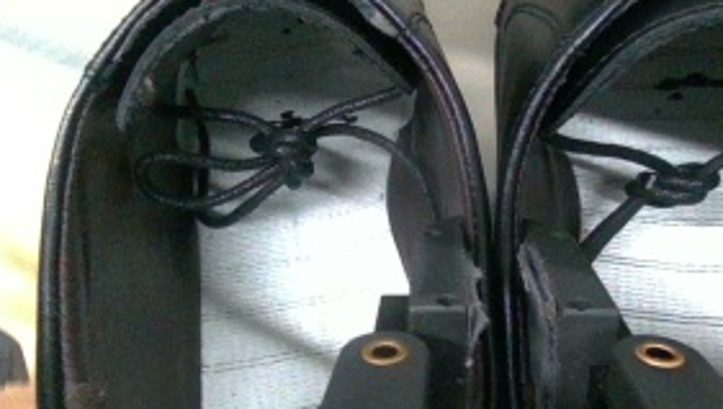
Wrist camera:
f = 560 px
[request] Which is the more distant of the spot at (63, 27) and the spot at (680, 93)? Answer in a sentence.
[reply] Of the pair the spot at (63, 27) and the spot at (680, 93), the one farther out is the spot at (63, 27).
[request] Guess how far the spot at (477, 52) is from the lens. Answer in a sentence.
[reply] The spot at (477, 52) is at a depth of 0.24m.
[request] Which sits further from the lens, the spot at (333, 232) or the spot at (16, 219)? Answer in a sentence.
[reply] For the spot at (16, 219) versus the spot at (333, 232), the deeper object is the spot at (16, 219).
